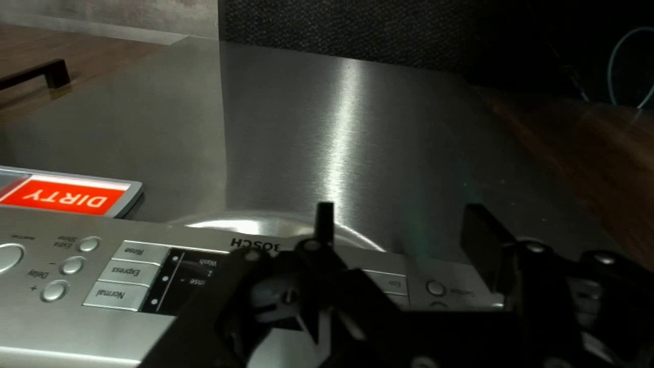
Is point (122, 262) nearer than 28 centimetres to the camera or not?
Yes.

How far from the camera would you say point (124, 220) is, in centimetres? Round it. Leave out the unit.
25

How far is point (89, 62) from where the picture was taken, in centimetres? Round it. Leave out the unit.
65

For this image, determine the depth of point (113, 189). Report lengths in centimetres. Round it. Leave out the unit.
29

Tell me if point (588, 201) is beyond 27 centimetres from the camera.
Yes.

